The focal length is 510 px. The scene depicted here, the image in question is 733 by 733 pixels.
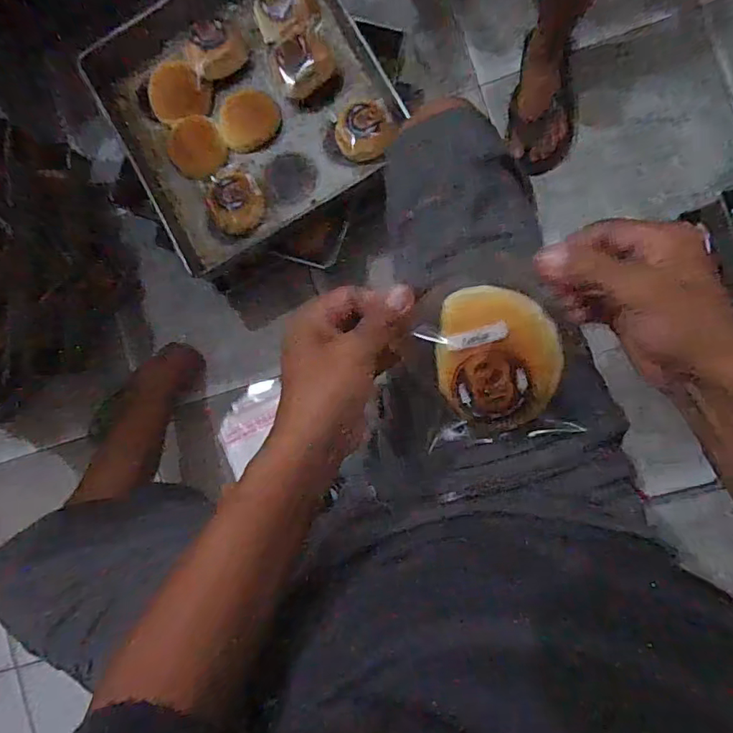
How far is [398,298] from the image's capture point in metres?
0.373

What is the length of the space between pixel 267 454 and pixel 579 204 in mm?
814

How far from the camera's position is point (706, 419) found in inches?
12.12

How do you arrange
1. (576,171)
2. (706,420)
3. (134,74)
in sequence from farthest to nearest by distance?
(576,171)
(134,74)
(706,420)

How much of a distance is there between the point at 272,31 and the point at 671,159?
66.9 centimetres

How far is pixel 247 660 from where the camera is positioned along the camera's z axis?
0.949ft

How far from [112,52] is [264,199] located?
292 millimetres

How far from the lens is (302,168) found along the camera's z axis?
825 millimetres

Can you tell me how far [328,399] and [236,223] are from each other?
21.67 inches

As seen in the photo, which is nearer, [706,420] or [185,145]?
[706,420]

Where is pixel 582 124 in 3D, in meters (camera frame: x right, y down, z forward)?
(0.368, -0.412, 0.875)

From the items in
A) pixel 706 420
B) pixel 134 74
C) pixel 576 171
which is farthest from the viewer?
pixel 576 171

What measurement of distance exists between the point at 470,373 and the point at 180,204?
2.177 feet

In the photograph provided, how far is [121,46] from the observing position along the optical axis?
2.489 ft

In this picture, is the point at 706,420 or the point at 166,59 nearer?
the point at 706,420

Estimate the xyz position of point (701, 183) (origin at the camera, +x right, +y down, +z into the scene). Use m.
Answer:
(0.531, -0.290, 0.817)

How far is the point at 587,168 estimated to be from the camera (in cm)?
89.3

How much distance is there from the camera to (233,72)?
82.2 cm

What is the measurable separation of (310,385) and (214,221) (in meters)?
0.556

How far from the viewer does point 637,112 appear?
2.739ft

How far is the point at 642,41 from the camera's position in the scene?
2.606ft

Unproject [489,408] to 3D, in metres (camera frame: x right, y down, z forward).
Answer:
(0.086, 0.029, 0.360)

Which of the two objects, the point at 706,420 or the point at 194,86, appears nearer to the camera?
the point at 706,420
